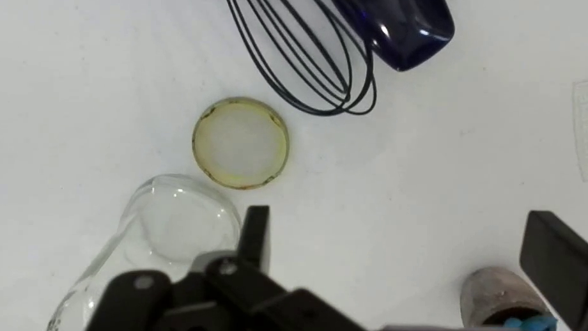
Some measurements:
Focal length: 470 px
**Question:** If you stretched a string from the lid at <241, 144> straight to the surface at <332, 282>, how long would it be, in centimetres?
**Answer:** 14.1 cm.

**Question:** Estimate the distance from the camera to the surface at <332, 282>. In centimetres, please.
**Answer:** 38.5 cm.

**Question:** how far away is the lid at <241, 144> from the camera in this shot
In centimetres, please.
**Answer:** 33.3 cm.

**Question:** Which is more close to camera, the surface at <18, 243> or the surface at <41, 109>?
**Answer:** The surface at <41, 109>.

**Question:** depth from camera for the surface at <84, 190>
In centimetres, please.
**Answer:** 35.6 cm.

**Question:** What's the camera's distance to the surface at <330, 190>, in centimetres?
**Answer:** 34.7 cm.

